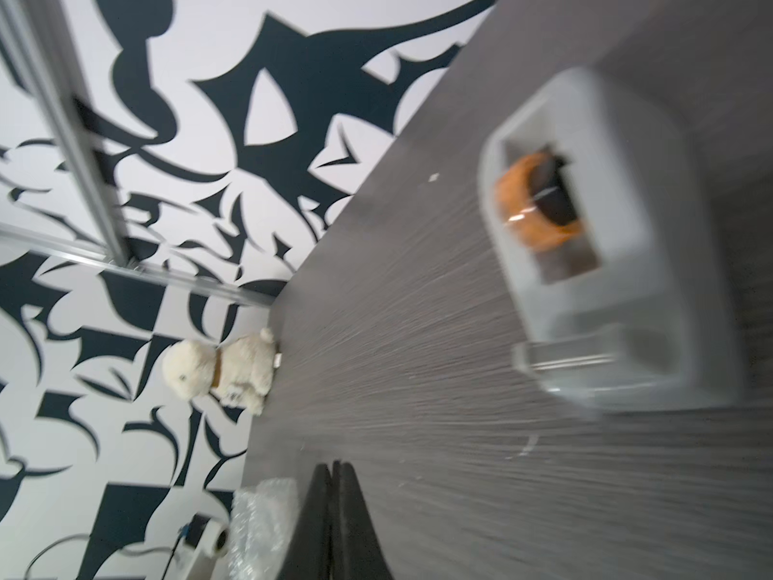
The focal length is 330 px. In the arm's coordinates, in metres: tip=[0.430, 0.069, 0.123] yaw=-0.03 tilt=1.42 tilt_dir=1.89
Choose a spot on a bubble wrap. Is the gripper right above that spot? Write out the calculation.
Bubble wrap: at (266, 508)
Spot straight below the gripper: (591, 511)
Error right in the picture ≈ -0.277 m
Error up in the picture ≈ 0.040 m
Picture right, in the arm's axes = (cos(yaw), sin(yaw)) = (cos(-0.03), sin(-0.03)) = (1.000, -0.030)
Picture up, in the arm's axes = (-sin(yaw), cos(yaw)) = (0.030, 1.000)
Move = error right × picture right + error up × picture up = -0.277 × (1.000, -0.030) + 0.040 × (0.030, 1.000) = (-0.276, 0.048) m
Target = tip + move = (0.430, 0.069) + (-0.276, 0.048) = (0.154, 0.117) m
Length of the move = √((-0.276)² + 0.048²) = 0.280 m
Lined up (within 0.02 m)? 0.280 ≥ 0.02, so no
